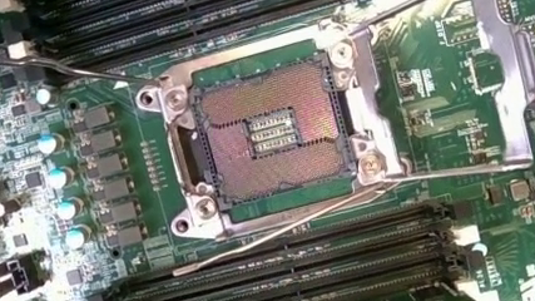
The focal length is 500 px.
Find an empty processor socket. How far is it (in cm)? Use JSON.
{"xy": [271, 134], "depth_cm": 20.5}
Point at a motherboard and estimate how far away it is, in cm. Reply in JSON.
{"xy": [434, 117], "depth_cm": 20.1}
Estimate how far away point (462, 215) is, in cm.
18.7
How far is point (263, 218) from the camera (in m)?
0.209
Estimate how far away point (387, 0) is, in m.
0.198
